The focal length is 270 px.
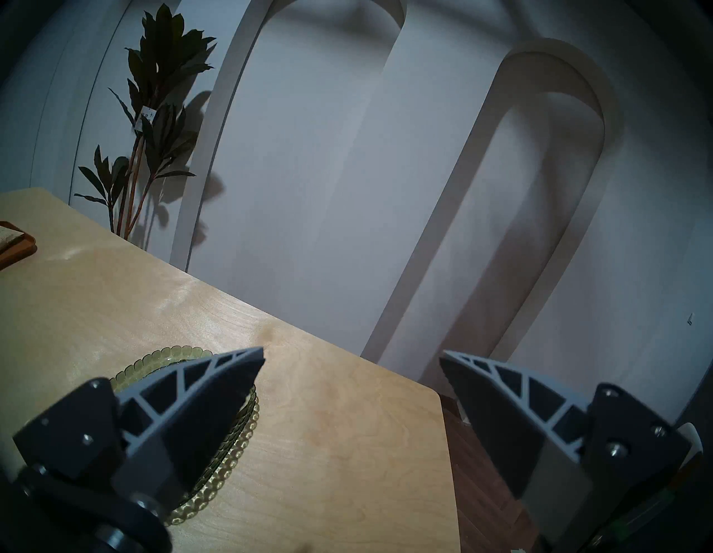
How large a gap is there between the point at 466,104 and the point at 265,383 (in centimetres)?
145.4

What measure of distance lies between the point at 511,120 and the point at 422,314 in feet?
4.12

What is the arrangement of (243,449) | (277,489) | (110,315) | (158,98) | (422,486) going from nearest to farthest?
1. (277,489)
2. (243,449)
3. (422,486)
4. (110,315)
5. (158,98)

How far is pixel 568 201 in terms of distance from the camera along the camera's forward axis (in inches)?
57.94

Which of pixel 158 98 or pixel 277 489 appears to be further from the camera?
pixel 158 98

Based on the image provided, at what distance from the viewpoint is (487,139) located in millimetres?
1425

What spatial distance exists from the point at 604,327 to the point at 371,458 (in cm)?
166.7

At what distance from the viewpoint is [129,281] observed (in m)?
0.44

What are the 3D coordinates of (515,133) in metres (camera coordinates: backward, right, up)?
(-1.403, 0.928, 0.799)

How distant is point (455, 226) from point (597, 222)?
785 millimetres

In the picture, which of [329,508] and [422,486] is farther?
[422,486]

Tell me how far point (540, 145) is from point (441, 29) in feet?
2.77

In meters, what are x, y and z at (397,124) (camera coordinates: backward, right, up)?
(-1.272, 0.219, 0.734)

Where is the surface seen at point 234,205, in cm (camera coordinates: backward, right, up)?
(-163.6, -73.6, 42.9)

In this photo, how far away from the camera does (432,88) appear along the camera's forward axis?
47.56 inches

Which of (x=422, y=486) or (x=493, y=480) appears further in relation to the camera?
(x=493, y=480)

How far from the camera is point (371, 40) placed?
131.6 centimetres

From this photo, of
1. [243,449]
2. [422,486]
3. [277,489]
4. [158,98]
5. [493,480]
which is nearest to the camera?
[277,489]

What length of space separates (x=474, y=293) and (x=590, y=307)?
0.65 m

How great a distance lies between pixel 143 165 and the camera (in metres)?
1.39

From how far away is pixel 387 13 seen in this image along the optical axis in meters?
1.27

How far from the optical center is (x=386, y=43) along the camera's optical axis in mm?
1313

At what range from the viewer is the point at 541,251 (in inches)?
61.63
